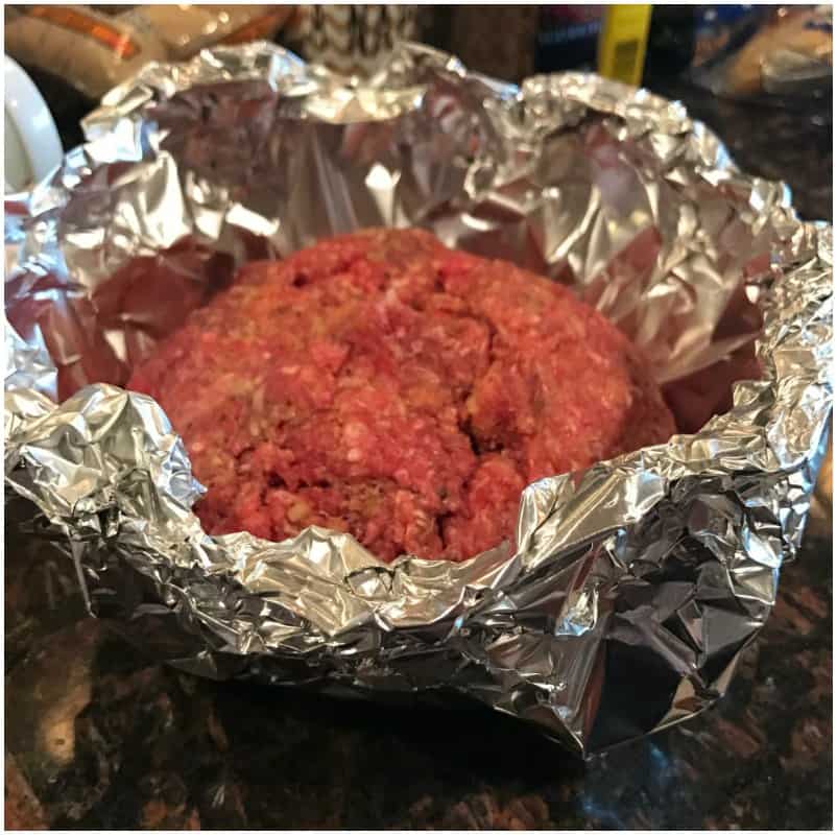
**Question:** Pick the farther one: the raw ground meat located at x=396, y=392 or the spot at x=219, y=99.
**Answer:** spot at x=219, y=99

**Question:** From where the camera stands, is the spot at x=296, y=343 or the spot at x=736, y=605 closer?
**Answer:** spot at x=736, y=605

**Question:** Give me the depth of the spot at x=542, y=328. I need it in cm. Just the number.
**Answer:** 42.1

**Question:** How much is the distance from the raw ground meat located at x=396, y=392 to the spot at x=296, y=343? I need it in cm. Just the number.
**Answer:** 3.8

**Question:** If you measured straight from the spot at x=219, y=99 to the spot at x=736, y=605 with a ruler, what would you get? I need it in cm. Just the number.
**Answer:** 25.4

